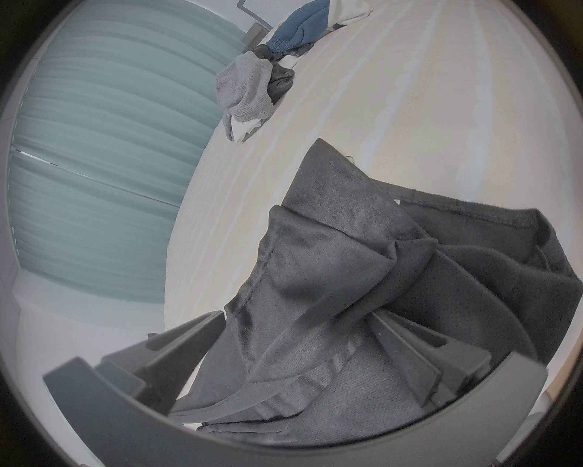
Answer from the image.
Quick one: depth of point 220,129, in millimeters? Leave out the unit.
727
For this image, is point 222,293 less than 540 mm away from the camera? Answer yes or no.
Yes
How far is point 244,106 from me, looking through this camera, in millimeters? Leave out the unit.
234
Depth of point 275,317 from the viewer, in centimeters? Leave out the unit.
13.0
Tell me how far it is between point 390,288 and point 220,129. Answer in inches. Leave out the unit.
39.2
